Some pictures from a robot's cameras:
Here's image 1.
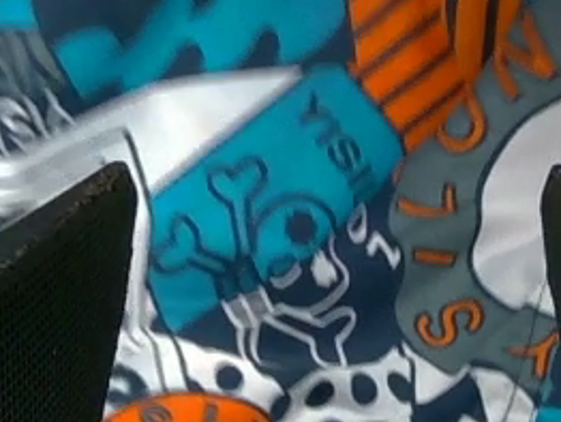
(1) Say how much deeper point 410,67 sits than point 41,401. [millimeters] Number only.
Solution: 166
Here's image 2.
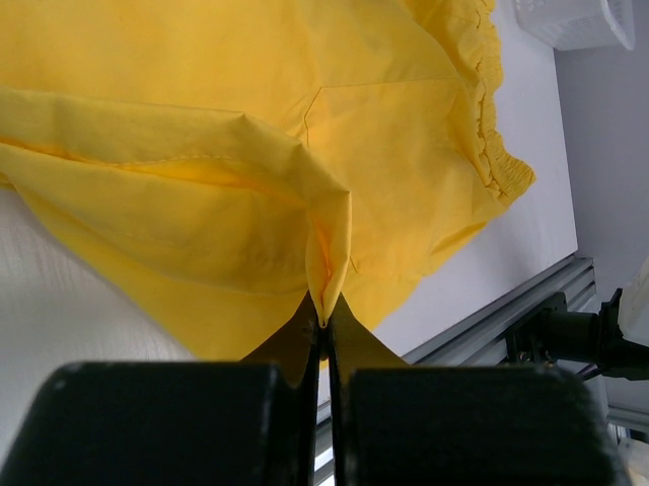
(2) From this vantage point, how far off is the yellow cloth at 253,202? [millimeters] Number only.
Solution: 203
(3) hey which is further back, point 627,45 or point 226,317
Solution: point 627,45
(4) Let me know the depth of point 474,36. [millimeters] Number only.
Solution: 346
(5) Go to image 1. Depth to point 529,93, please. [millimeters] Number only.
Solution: 215
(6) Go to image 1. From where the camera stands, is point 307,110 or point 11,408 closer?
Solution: point 11,408
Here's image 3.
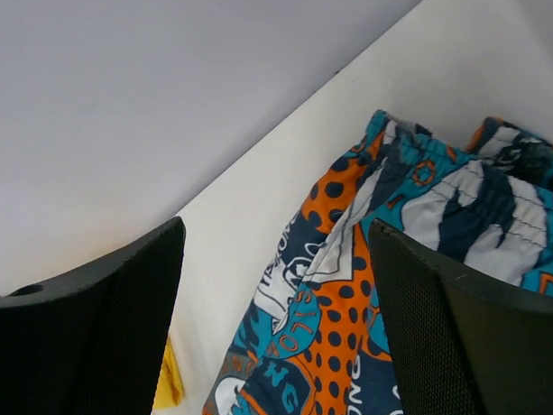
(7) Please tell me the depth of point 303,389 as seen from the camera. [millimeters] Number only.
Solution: 310
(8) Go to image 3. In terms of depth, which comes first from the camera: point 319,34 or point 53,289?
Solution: point 53,289
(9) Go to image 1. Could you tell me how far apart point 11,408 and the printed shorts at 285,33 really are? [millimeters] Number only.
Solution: 201
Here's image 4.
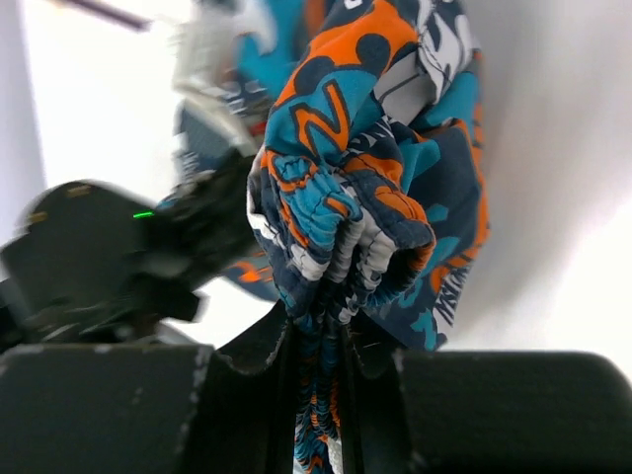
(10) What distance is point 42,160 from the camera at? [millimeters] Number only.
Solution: 643
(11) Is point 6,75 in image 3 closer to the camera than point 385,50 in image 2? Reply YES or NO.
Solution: YES
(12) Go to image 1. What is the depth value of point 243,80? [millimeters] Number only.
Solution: 285
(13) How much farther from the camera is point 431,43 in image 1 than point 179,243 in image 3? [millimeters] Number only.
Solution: 117
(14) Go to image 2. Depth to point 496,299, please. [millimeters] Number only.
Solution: 455
